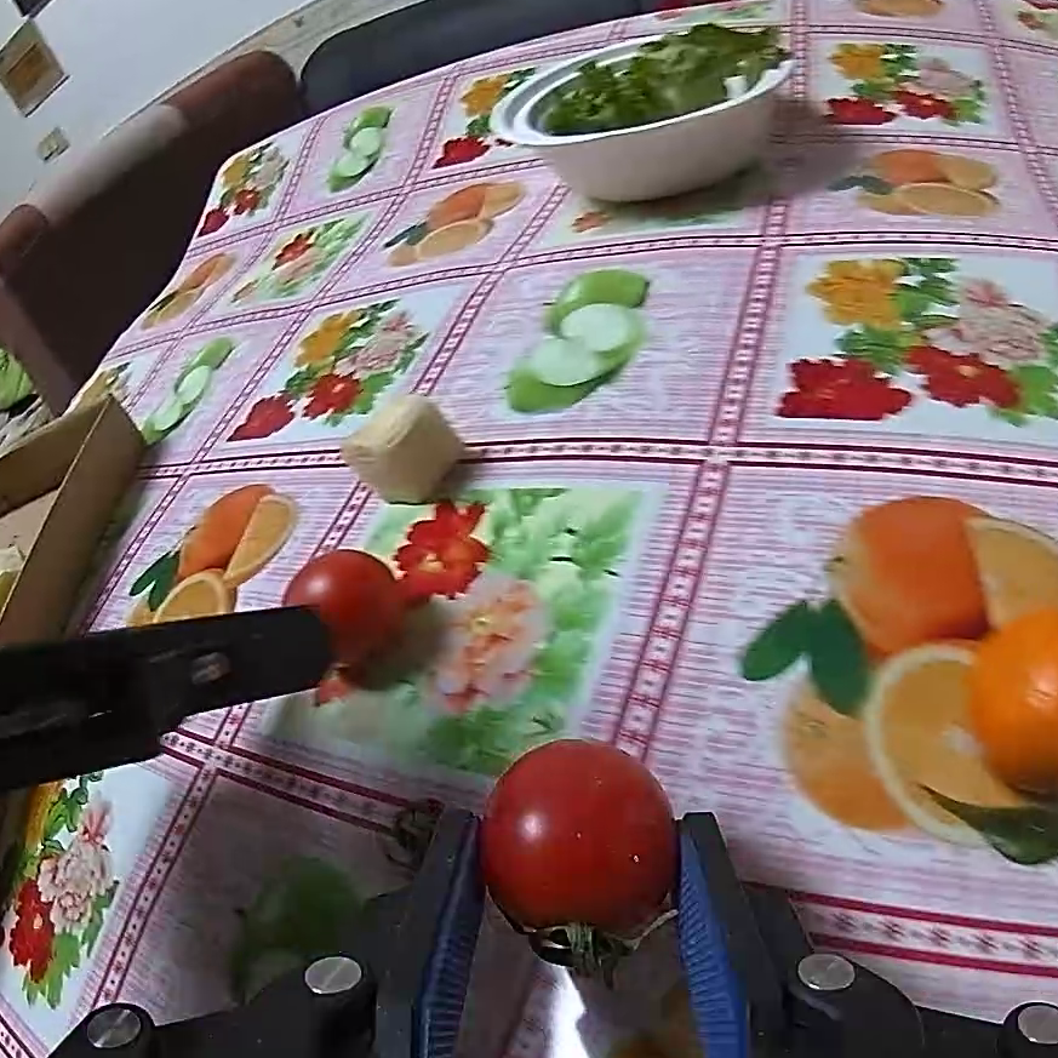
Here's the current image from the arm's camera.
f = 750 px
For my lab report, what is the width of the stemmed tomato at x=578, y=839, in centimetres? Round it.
3 cm.
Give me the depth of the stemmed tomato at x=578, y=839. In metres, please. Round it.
0.10 m.
